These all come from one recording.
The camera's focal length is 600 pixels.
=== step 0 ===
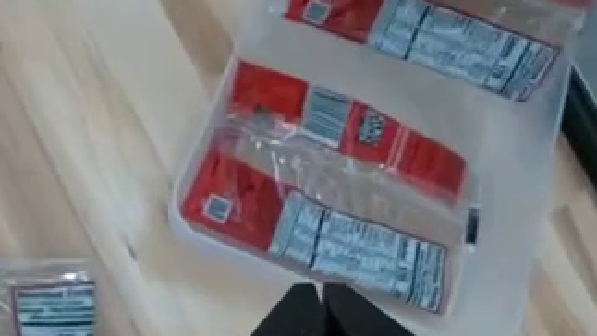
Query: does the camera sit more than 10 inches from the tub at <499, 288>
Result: Yep.
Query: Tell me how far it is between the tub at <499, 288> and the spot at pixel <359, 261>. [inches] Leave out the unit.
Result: 4.1
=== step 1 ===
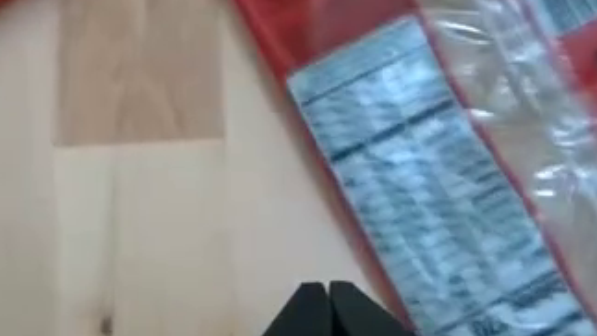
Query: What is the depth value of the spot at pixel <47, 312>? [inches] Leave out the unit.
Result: 5.7
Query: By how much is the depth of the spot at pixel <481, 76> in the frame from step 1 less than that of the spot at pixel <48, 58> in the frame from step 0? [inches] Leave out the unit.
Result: 6.5
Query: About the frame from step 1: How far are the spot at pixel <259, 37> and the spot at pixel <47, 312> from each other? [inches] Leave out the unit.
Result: 3.7
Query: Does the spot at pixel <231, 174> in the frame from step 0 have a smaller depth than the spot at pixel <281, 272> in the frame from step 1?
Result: Nope.
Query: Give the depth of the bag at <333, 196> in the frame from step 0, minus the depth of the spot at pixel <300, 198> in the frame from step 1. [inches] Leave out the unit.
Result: 7.7
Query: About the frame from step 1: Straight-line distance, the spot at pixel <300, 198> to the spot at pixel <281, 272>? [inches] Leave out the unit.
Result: 0.8
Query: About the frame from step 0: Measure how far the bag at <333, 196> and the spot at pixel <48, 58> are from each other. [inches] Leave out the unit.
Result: 7.1
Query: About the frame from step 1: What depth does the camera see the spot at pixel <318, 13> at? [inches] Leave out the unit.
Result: 6.8
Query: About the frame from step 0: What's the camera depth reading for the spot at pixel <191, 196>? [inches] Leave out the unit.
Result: 13.0
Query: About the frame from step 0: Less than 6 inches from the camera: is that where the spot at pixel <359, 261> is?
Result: Nope.
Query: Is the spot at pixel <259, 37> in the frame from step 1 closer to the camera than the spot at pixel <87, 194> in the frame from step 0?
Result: Yep.
